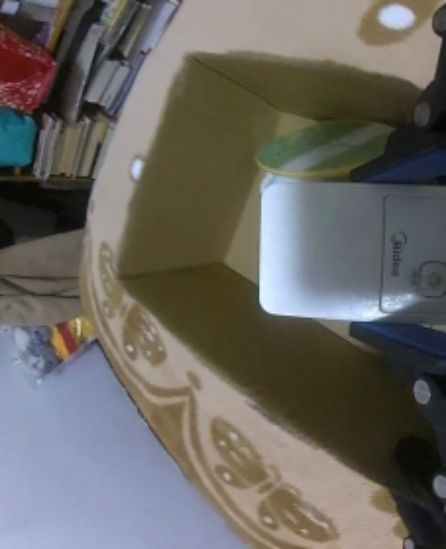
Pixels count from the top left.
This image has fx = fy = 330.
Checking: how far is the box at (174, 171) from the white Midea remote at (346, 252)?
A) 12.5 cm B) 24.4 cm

A) 12.5 cm

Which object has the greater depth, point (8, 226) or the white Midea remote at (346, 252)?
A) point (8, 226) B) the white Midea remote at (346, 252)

A) point (8, 226)

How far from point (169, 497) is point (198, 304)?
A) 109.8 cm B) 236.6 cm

A) 109.8 cm

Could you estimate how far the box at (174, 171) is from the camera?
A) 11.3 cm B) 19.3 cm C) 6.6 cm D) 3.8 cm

B) 19.3 cm

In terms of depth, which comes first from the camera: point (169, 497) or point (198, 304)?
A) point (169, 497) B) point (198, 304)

B) point (198, 304)

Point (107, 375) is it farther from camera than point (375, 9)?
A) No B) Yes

B) Yes

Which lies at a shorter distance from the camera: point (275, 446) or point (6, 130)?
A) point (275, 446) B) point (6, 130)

A) point (275, 446)

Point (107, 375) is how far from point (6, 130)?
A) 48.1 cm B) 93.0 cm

B) 93.0 cm

